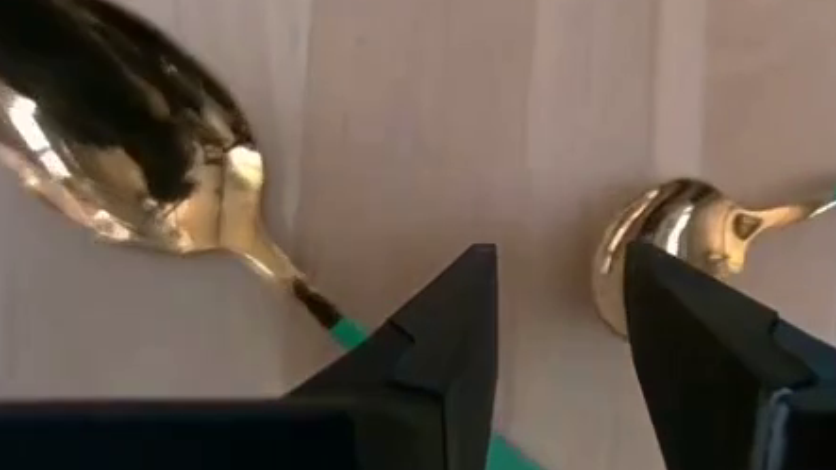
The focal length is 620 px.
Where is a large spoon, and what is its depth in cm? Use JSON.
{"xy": [106, 119], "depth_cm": 10.3}
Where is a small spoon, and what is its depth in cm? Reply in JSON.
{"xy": [691, 244], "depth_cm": 14.2}
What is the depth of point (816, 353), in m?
0.066
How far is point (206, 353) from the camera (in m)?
0.117
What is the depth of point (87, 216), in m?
0.105
